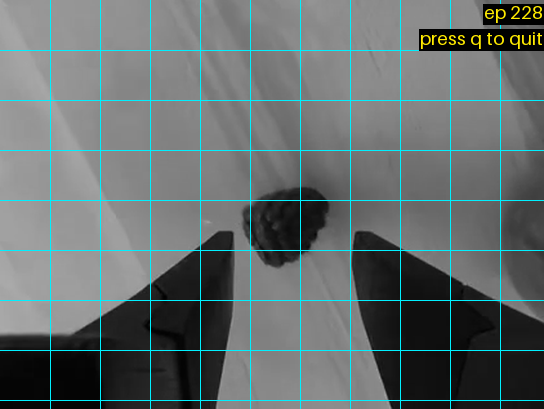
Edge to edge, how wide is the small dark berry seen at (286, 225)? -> Close to 2.8 cm.
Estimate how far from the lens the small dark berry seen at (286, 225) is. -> The camera is 12.6 cm from the small dark berry seen at (286, 225).
